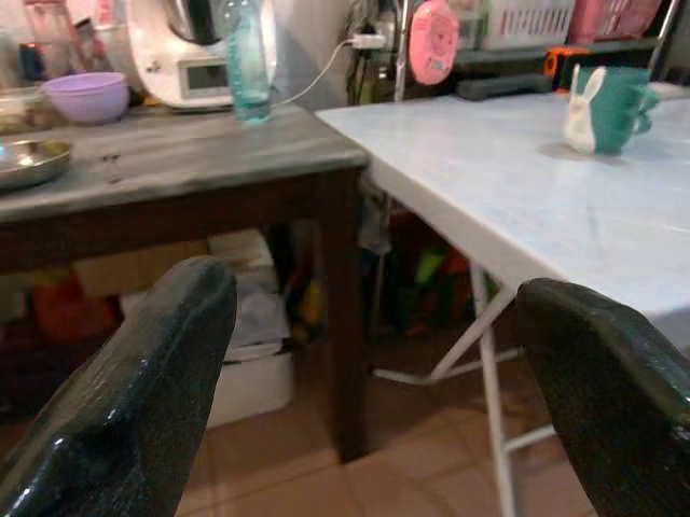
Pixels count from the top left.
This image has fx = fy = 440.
How far is the point at 616,157 beyond the point at 591,275 as seen from the camera?
A) 22.7 cm
B) 15.4 cm
A
Work out how far the point at 152,30 is from the camera's viewpoint.
A) 87.2 cm
B) 41.3 cm
A
What's the range from the camera to the point at 59,209?
A) 28.3 cm
B) 50.6 cm
B
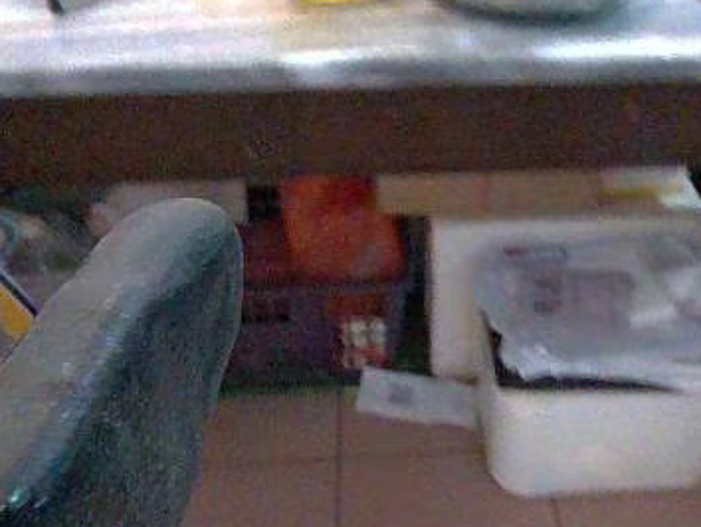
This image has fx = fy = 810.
How far is the point at 531,236 beyond the point at 668,133 as seen from the camera?
A) 81.5 cm
B) 36.1 cm
C) 122.4 cm
D) 54.2 cm
D
Work out how far the point at 189,207 is from the camera's viewpoint.
A) 19.5 cm
B) 9.7 cm
C) 2.4 cm
D) 4.9 cm
B
What's the range from the camera to the point at 252,62?
A) 19.8 cm
B) 13.1 cm
C) 29.9 cm
D) 45.1 cm
D
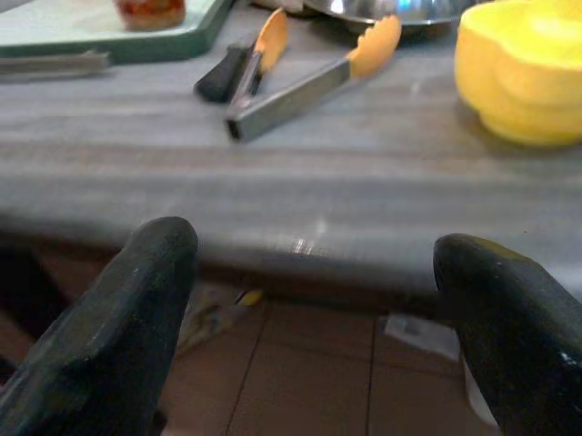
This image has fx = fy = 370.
How far is the point at 51,123 beyond the point at 98,193 as seen from the camera?
A) 6.4 cm
B) 3.1 cm
C) 1.5 cm
A
Work out how far the point at 215,44 is from the camera's viewpoint.
A) 37.9 cm
B) 72.1 cm
A
What's the range from the camera to the point at 72,59?
A) 55.8 cm
B) 32.2 cm
C) 96.7 cm
D) 18.5 cm
B
